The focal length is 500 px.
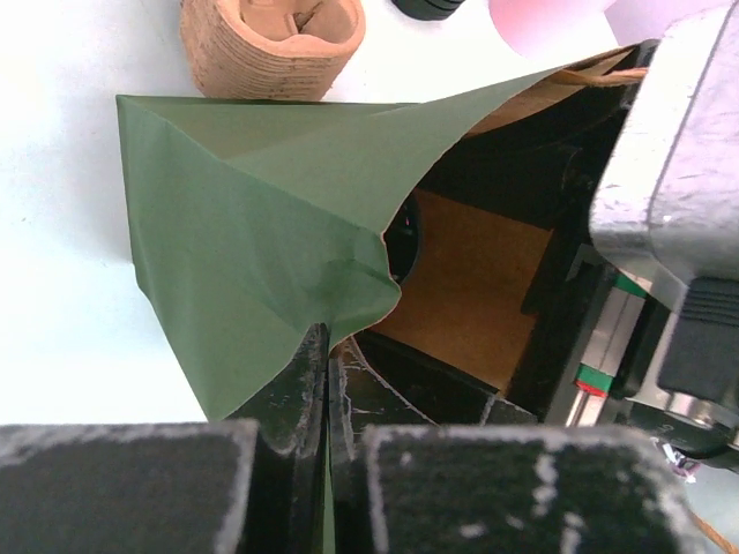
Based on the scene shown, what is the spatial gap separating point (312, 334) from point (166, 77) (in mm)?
334

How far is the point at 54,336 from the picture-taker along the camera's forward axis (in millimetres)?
295

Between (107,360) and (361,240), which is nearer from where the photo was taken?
(361,240)

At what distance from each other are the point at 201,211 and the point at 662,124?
0.498 ft

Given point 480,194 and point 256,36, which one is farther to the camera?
point 256,36

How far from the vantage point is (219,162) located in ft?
0.54

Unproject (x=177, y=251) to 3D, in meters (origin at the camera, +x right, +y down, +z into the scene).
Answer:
(-0.083, -0.011, 0.207)

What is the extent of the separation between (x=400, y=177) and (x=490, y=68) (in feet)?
1.68

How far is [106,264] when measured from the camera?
1.054 ft

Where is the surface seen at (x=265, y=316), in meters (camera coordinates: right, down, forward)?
(-0.035, 0.013, 0.162)

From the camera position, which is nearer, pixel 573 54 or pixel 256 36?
pixel 256 36

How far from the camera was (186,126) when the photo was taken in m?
0.20

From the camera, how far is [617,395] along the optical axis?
0.456ft

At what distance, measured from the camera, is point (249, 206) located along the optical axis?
0.509ft

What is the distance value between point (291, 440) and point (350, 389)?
0.088 ft

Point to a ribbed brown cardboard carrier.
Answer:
(269, 40)

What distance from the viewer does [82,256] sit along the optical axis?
0.32m

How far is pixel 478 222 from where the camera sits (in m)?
0.20
